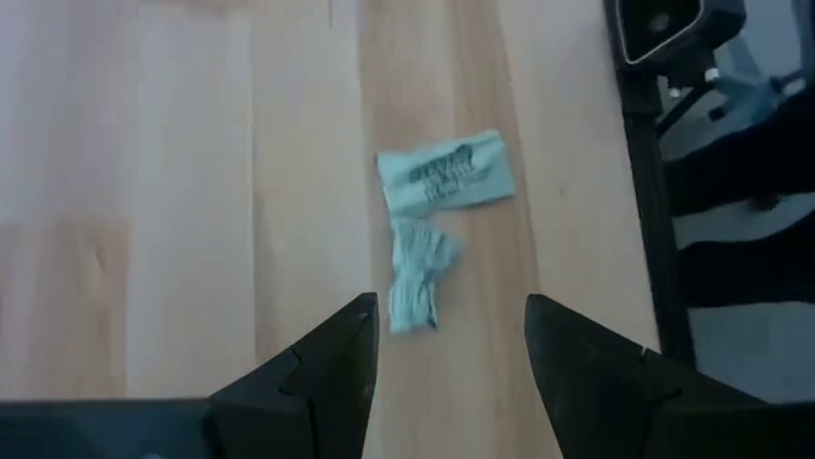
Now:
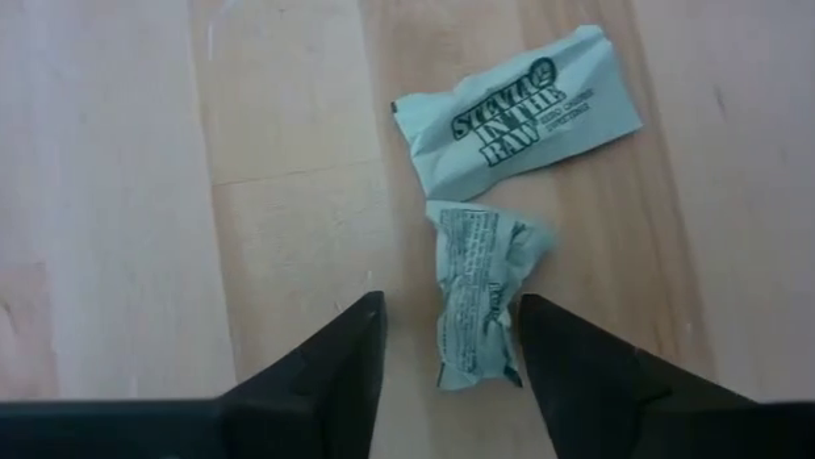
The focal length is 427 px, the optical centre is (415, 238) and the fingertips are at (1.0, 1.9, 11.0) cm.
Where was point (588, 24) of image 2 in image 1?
[491, 128]
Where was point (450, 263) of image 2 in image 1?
[401, 254]
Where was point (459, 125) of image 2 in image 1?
[413, 175]
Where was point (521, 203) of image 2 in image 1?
[445, 225]
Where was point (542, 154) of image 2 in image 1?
[459, 199]
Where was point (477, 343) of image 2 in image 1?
[414, 302]
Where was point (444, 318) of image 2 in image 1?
[395, 286]
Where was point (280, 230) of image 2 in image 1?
[295, 223]
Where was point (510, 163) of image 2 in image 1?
[441, 201]
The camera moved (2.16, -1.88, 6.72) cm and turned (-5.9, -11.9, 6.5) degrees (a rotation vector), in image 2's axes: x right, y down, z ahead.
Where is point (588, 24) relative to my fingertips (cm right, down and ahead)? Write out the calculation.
Same point in image 1: (491, 128)
Lens distortion: small
Without the rotation = (491, 128) rotated by (5.9, 11.9, -6.5) degrees = (575, 57)
Parallax in y = 57 − 24 = 33 px
Pixels from centre = 57 − 238 = -181 px
Depth = (focal length × move down − pixels from centre × move ahead) / parallax = (427 × (-1.88) − (-181) × 6.72) / 33 = (-802.76 − (-1216.32)) / 33 = 413.56 / 33 = 12.5 cm
Right of the camera = (x − centre x) × depth / focal length = (588 − 415) × 12.5 / 427 = 5.1 cm
Down from the camera = (y − centre y) × depth / focal length = (24 − 238) × 12.5 / 427 = -6.3 cm
From the fingertips = (right, down, depth) − fingertips = (5.1, -6.3, 12.5) − (1.0, 1.9, 11.0) = (4.1, -8.2, 1.5) cm
Is that point where the fingertips would close? no
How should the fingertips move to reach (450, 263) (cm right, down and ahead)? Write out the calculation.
Same point in image 1: (401, 254)
Lens distortion: small
Without the rotation = (401, 254) rotated by (5.9, 11.9, -6.5) degrees = (490, 206)
Parallax in y = 206 − 263 = -57 px
Pixels from centre = 206 − 238 = -32 px
Depth = (focal length × move down − pixels from centre × move ahead) / parallax = (427 × (-1.88) − (-32) × 6.72) / (-57) = (-802.76 − (-215.04)) / (-57) = -587.72 / (-57) = 10.3 cm
Right of the camera = (x − centre x) × depth / focal length = (450 − 415) × 10.3 / 427 = 0.8 cm
Down from the camera = (y − centre y) × depth / focal length = (263 − 238) × 10.3 / 427 = 0.6 cm
From the fingertips = (right, down, depth) − fingertips = (0.8, 0.6, 10.3) − (1.0, 1.9, 11.0) = (-0.2, -1.3, -0.7) cm
Is that point where the fingertips would close? maybe
